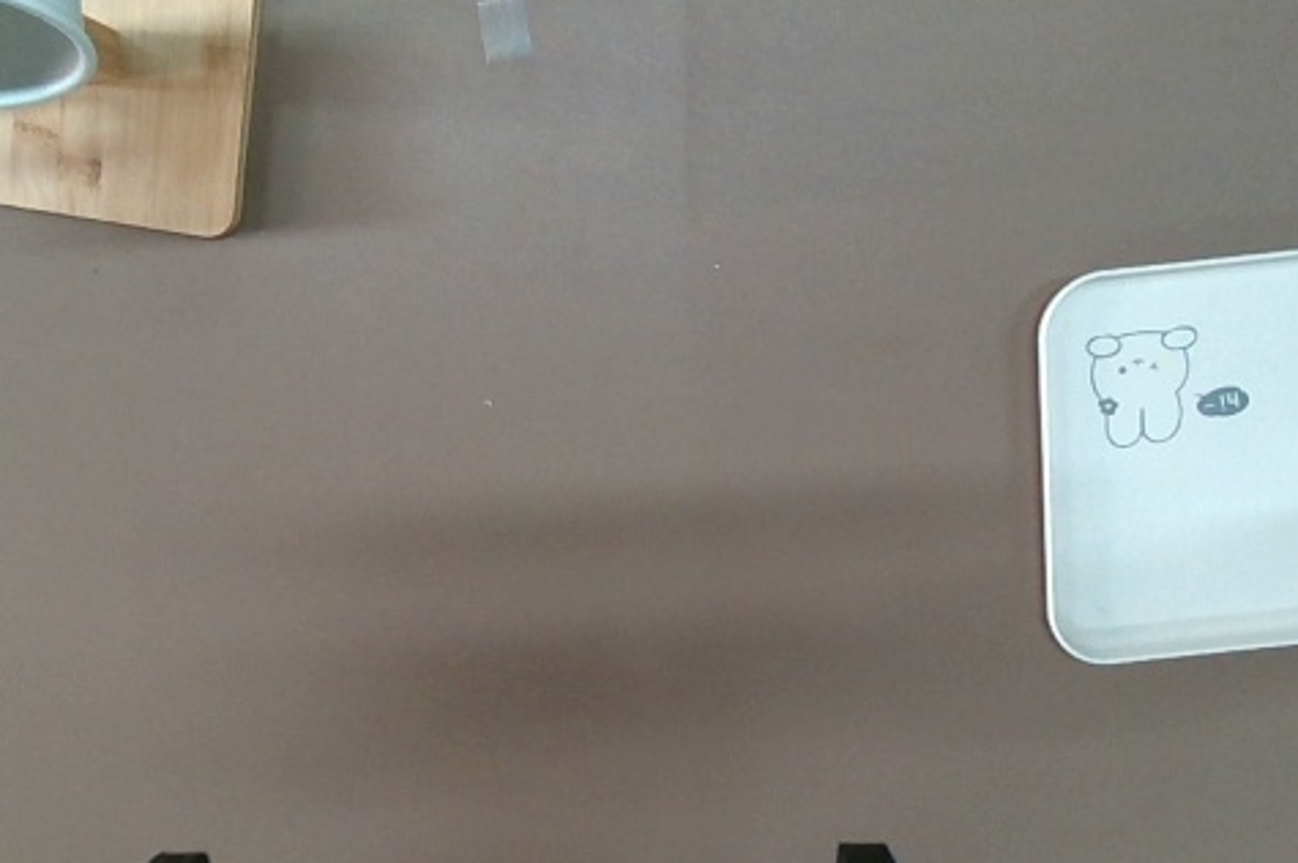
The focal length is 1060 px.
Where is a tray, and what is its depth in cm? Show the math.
Pixel: (1255, 413)
Edges: (1238, 258), (1278, 644)
Size in the image = √((1278 − 1238)² + (644 − 258)²) = 388 px
Actual size ≈ 21.9 cm
Depth = focal length × actual size ÷ size in the image = 1060 × 21.9 ÷ 388 = 59.8 cm
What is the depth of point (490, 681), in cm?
60.3
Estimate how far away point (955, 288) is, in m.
0.562
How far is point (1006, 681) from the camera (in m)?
0.602
